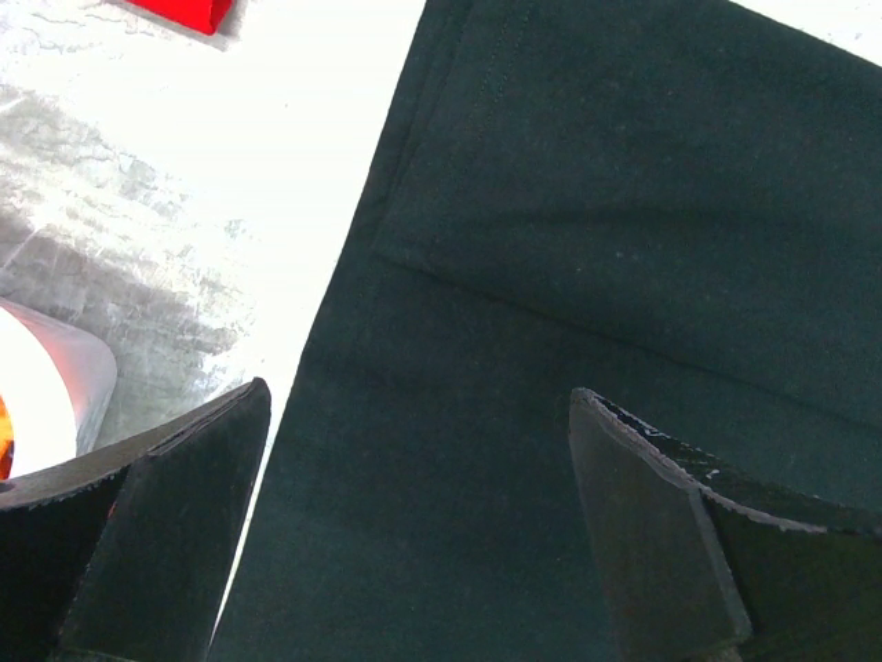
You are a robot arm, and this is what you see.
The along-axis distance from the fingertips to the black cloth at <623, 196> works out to 10.9 cm.
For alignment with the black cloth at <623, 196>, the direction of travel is right.
